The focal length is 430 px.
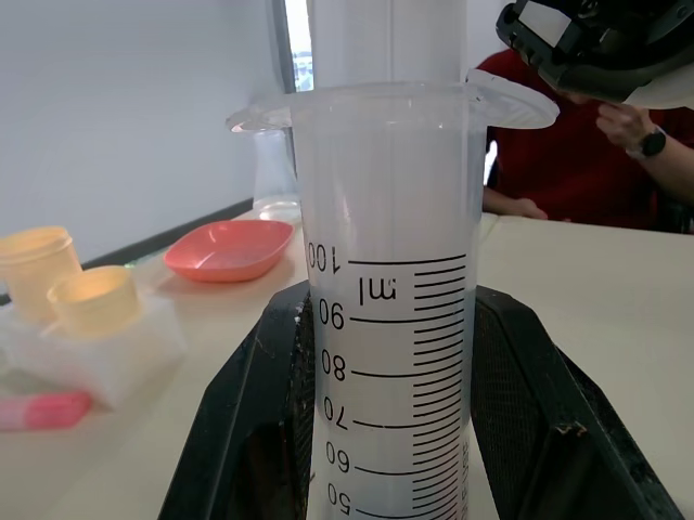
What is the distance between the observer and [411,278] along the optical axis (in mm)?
74

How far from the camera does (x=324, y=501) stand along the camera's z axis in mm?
93

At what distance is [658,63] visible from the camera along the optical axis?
111mm

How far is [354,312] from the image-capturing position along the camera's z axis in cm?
7.7

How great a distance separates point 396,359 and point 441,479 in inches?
1.17

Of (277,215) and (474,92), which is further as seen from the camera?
(277,215)

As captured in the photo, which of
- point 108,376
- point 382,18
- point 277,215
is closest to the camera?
point 382,18

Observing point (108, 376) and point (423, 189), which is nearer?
point (423, 189)

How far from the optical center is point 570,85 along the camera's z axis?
4.62 inches

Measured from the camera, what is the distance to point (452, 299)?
0.250 feet

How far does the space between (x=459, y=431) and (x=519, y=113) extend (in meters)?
0.07

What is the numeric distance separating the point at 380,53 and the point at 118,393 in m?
0.32

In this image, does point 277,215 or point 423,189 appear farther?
point 277,215

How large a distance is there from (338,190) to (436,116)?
0.02 meters

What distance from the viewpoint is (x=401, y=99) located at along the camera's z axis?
70 mm

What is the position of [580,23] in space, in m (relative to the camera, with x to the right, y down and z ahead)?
(0.057, -0.059, 0.103)

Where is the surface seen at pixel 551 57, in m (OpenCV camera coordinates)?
(0.054, -0.055, 0.113)

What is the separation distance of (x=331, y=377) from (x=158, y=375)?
0.31 m

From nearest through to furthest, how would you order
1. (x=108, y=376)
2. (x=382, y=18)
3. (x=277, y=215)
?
1. (x=382, y=18)
2. (x=108, y=376)
3. (x=277, y=215)

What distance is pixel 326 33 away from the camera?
0.08 meters

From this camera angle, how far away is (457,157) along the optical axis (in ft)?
0.24

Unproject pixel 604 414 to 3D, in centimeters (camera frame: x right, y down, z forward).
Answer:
(3.7, 2.2, 6.0)

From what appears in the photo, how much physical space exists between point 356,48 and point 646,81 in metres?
0.09
